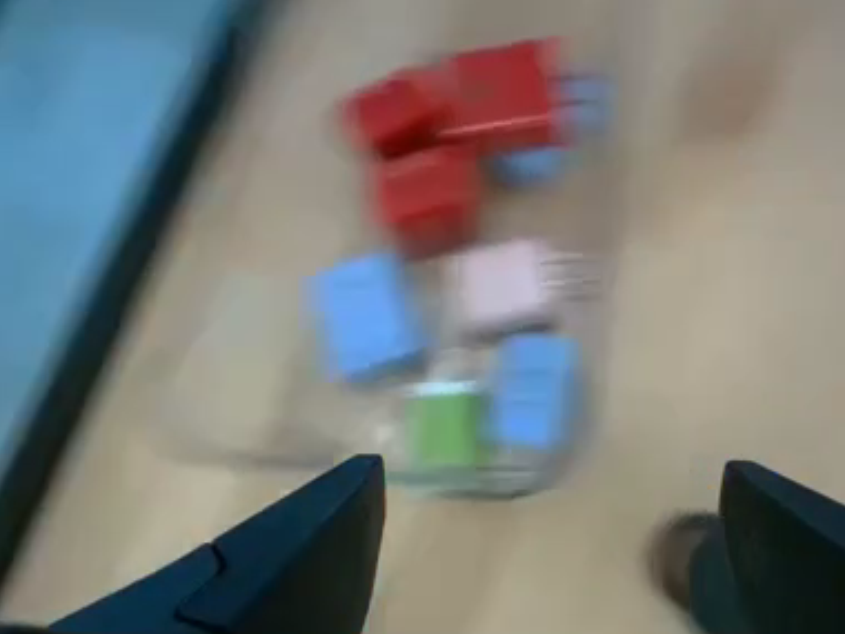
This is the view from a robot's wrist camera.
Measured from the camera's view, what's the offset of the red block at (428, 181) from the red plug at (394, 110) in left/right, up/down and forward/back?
Right by 1.6 cm, then down by 3.6 cm, then back by 0.9 cm.
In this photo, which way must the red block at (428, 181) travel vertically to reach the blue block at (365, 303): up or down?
Down.
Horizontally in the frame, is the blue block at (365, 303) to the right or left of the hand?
Left.
